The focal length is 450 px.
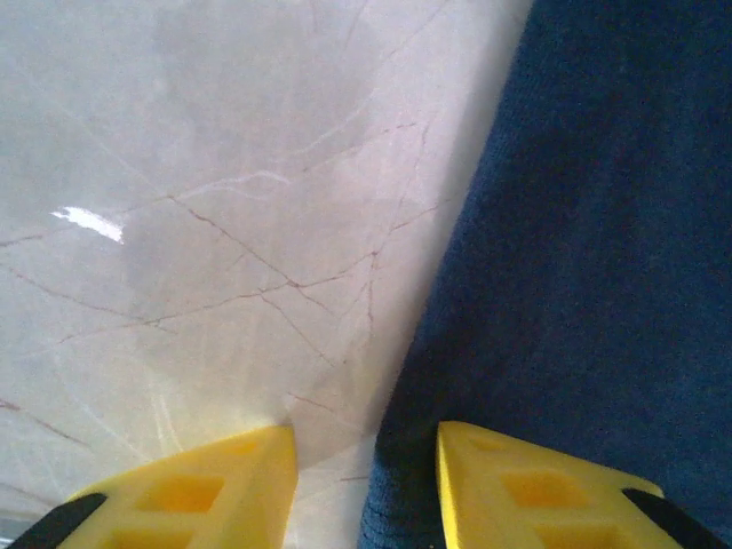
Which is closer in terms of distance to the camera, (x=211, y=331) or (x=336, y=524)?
(x=211, y=331)

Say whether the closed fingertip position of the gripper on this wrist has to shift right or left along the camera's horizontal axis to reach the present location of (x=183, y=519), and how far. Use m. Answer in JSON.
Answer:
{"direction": "left", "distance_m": 0.024}

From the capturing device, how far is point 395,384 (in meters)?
0.086

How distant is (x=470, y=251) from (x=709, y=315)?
0.188 ft

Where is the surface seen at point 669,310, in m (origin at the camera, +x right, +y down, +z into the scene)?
(0.063, 0.007, 0.090)

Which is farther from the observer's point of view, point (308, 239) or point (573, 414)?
point (573, 414)

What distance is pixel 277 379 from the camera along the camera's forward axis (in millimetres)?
80

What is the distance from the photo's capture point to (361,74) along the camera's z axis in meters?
0.064

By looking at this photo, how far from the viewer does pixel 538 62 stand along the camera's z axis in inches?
2.69

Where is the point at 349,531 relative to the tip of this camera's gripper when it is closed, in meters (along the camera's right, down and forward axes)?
(-0.003, 0.020, 0.004)

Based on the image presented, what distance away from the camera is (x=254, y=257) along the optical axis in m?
0.071

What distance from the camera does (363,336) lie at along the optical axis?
0.262 ft

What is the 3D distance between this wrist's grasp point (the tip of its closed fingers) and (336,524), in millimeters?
19

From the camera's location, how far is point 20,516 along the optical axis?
81 mm

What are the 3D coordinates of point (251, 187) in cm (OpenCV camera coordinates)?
(-1.6, -1.3, 6.7)

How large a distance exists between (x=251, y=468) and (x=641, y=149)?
0.083m

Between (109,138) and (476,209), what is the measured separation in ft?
0.182

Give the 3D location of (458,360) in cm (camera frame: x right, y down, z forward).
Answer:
(1.8, 1.6, 8.2)

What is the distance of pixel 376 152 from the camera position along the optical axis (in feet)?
0.224

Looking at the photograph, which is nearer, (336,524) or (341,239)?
(341,239)

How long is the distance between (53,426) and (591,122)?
0.335 ft

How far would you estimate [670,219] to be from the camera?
82 millimetres

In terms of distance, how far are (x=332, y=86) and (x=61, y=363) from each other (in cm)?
6.1
